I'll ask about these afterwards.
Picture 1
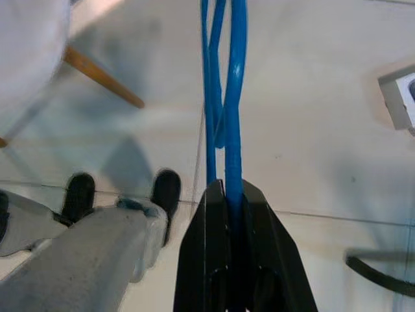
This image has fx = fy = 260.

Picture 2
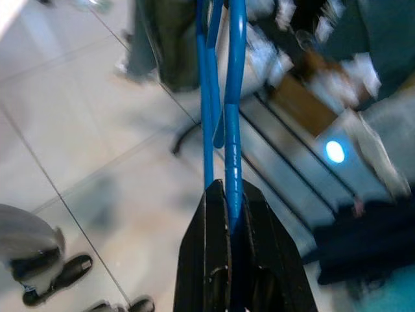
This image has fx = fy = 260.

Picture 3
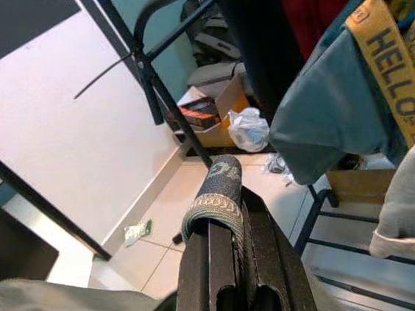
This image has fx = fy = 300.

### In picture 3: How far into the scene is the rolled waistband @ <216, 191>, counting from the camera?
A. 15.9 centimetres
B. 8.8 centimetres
B.

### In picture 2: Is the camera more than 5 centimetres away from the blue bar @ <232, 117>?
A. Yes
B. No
A.

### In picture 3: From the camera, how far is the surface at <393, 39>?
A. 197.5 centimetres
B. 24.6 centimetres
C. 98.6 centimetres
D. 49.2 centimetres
B.

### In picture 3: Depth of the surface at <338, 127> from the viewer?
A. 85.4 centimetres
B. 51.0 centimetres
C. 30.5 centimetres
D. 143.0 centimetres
C.

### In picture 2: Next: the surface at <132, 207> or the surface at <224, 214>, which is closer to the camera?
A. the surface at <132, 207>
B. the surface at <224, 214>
B.

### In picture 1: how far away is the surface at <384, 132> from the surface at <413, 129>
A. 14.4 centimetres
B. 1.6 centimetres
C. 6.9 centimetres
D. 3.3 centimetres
C.

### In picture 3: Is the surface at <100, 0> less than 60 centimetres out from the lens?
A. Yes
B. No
A.

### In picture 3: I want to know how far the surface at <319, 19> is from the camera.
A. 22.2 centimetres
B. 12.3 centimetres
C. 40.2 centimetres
C.

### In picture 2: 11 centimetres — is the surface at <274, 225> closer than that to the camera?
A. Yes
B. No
A.

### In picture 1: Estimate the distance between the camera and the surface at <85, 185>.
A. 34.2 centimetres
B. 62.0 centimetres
B.

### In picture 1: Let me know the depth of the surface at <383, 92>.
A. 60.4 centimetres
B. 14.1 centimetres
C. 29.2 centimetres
A.

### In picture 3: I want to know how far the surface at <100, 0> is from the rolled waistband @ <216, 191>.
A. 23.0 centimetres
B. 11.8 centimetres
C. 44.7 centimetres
C.

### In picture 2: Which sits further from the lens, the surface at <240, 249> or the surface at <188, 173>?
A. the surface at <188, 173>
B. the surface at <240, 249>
A.

